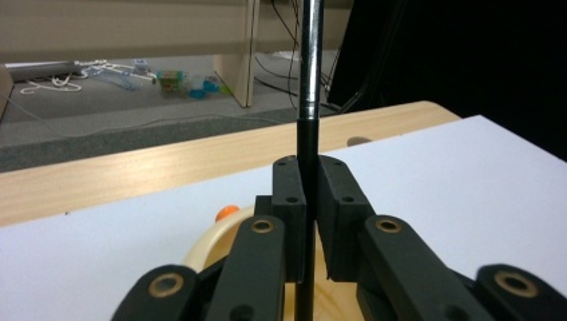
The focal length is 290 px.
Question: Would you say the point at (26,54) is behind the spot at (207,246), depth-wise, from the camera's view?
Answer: Yes

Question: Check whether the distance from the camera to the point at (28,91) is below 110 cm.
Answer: No

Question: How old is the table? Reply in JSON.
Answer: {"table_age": null, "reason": "can't tell from the photo"}

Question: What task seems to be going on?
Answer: A robot gripper seems to be holding a slim black and silver rod over a pale, round container.

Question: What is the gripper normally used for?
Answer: It is normally used to grasp and hold objects.

